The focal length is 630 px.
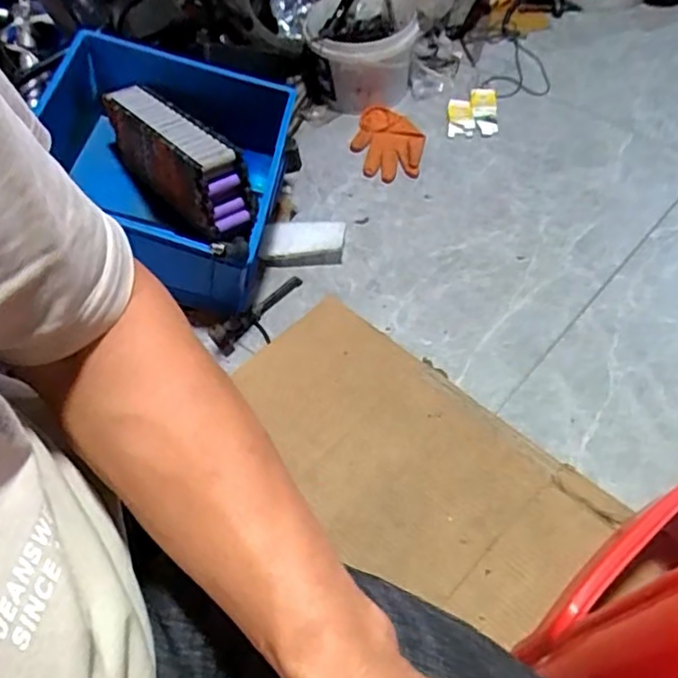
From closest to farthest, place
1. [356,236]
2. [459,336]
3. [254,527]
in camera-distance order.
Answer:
[254,527] < [459,336] < [356,236]

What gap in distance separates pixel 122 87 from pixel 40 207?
800 millimetres

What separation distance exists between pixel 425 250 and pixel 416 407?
301 mm

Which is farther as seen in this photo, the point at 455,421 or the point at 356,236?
the point at 356,236

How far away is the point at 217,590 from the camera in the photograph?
1.060ft

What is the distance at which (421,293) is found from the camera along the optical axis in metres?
0.972

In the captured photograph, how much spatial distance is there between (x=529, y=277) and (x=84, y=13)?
81.1 centimetres

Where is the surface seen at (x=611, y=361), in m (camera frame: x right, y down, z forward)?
(0.385, 0.032, 0.896)

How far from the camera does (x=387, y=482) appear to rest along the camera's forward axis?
792mm

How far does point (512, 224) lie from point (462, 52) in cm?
47.3

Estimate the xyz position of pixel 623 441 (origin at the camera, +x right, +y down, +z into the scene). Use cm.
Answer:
(36.5, 13.1, 81.4)

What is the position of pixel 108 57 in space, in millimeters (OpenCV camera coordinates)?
(-349, -427, 959)

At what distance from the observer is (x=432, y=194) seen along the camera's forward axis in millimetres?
1094

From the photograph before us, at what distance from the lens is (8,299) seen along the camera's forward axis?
27.5 centimetres

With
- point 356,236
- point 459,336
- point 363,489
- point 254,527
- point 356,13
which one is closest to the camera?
point 254,527

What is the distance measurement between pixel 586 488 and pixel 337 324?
0.404 m

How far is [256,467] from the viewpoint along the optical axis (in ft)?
1.085

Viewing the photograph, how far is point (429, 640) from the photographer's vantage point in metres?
0.412

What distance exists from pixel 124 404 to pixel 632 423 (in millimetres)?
714

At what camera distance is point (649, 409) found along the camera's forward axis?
0.840 metres

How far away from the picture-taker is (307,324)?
941mm

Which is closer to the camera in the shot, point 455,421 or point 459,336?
point 455,421

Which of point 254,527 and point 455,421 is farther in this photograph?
point 455,421
